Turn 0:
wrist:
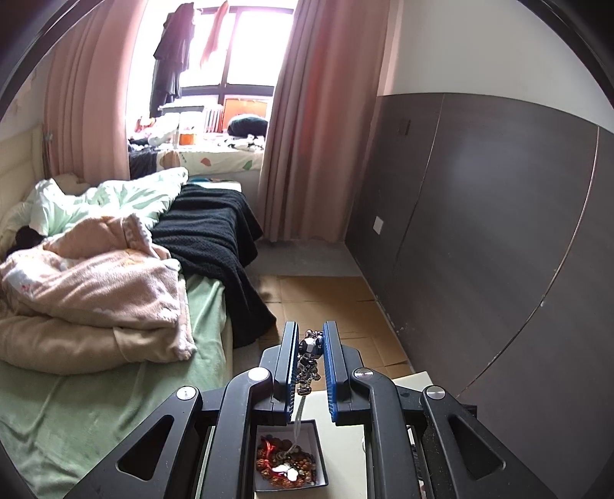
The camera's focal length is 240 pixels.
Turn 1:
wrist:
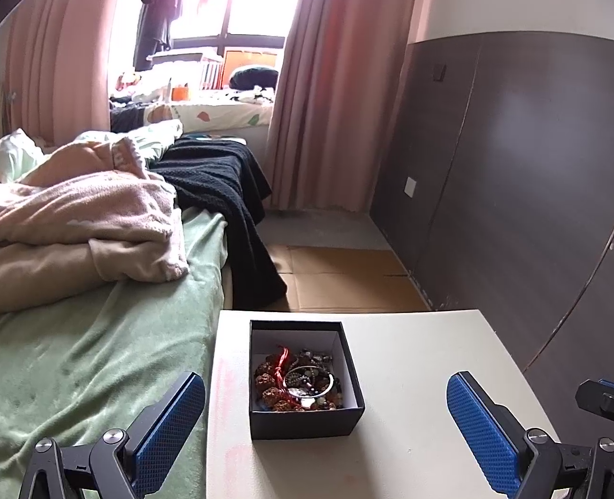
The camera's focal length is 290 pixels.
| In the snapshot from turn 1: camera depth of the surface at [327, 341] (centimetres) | 32 |
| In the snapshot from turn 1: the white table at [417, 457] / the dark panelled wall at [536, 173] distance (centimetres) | 80 |
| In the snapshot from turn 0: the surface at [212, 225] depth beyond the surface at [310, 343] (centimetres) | 70 |
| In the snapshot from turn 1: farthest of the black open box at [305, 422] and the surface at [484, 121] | surface at [484, 121] |
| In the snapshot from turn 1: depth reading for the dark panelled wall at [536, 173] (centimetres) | 62 |
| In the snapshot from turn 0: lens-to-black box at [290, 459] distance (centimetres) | 27 |
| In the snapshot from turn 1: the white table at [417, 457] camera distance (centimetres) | 23 |
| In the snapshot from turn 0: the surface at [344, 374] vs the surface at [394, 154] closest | surface at [344, 374] |
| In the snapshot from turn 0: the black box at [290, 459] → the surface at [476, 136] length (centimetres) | 105 |
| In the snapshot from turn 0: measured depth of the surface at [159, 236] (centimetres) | 69 |
